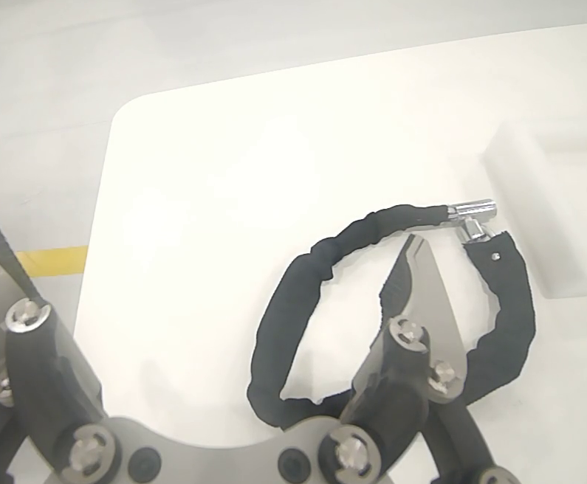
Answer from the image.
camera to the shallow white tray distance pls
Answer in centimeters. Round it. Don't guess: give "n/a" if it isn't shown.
The shallow white tray sits about 35 centimeters away.
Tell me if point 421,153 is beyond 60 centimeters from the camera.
no
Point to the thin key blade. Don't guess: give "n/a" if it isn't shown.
n/a
